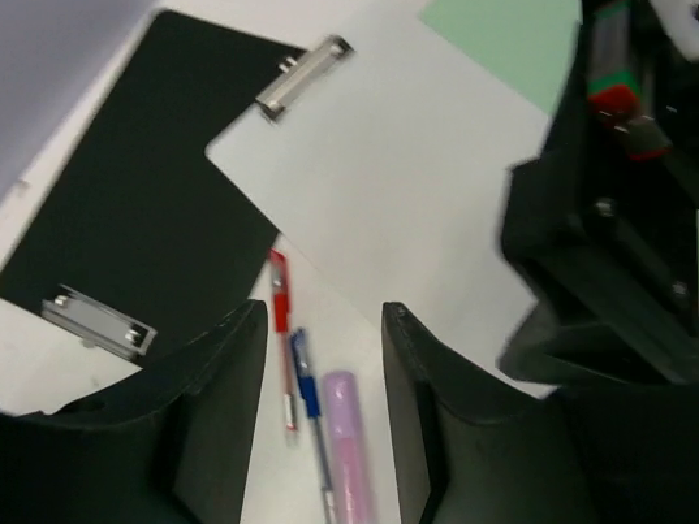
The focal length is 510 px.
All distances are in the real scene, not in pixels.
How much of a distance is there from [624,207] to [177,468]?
8.6 centimetres

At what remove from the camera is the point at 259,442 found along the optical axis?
1.219 feet

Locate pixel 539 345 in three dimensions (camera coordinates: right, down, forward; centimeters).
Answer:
(5.6, 2.5, 15.2)

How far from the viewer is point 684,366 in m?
0.106

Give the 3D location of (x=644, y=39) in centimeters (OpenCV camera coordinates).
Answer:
(5.8, -4.4, 9.9)

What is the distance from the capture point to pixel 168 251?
1.373 ft

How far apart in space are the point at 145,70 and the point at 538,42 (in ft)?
1.160

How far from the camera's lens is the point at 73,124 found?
0.462 m

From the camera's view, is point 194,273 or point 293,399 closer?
point 293,399

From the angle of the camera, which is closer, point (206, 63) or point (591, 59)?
point (591, 59)

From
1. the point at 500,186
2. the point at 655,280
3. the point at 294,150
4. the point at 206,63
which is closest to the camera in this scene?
the point at 655,280

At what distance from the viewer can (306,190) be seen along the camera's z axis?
41.8 cm

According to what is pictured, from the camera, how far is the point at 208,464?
0.088m

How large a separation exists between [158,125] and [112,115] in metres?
0.048

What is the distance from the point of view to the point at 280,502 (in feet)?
1.179

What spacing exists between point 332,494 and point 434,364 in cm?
30.1

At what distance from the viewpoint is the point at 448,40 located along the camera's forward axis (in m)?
0.438

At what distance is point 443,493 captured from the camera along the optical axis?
6.2cm

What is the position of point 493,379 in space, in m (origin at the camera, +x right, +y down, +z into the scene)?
(0.025, 0.020, 0.088)

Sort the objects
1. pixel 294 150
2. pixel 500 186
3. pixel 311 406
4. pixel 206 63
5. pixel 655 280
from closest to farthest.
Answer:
pixel 655 280 → pixel 311 406 → pixel 500 186 → pixel 294 150 → pixel 206 63

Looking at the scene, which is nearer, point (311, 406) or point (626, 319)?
point (626, 319)

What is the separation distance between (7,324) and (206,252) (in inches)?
7.10

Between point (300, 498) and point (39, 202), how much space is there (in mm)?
339
